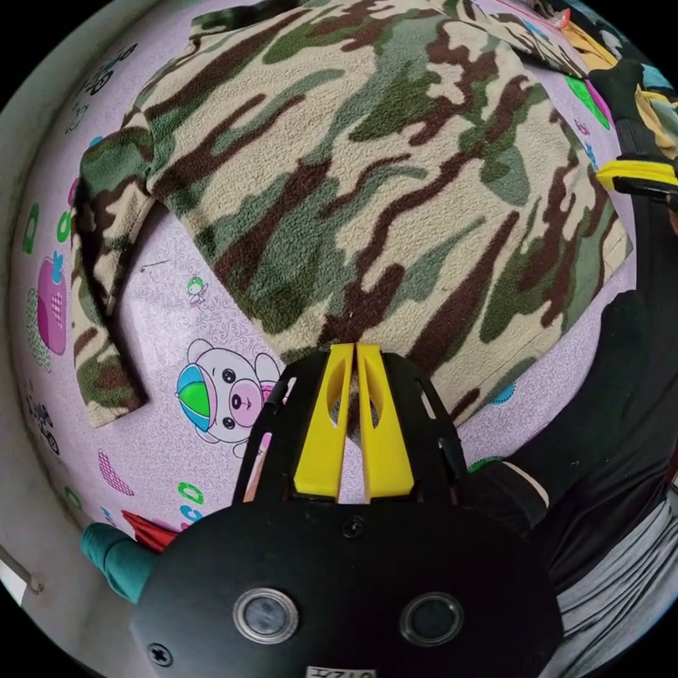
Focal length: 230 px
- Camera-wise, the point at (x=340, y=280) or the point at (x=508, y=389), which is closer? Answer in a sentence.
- The point at (x=340, y=280) is in front.
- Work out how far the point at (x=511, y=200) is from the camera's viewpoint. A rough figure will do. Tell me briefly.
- Somewhere near 21 centimetres.
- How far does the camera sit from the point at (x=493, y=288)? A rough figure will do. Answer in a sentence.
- The camera is 23 centimetres from the point at (x=493, y=288).
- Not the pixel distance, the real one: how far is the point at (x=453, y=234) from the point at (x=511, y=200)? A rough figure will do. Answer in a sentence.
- It comes to 10 centimetres.
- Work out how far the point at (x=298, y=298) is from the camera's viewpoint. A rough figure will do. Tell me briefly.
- Maybe 23 centimetres.
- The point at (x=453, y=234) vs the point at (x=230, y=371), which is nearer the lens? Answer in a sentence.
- The nearer one is the point at (x=453, y=234).
